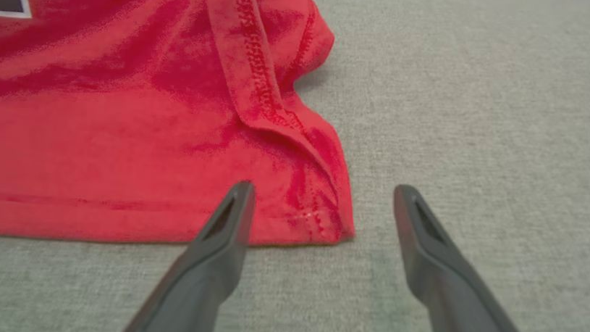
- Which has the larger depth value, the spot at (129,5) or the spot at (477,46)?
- the spot at (477,46)
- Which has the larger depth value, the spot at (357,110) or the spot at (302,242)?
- the spot at (357,110)
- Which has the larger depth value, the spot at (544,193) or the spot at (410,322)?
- the spot at (544,193)
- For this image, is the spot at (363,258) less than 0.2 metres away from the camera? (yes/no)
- yes
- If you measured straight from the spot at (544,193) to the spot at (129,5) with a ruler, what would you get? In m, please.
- 0.202 metres
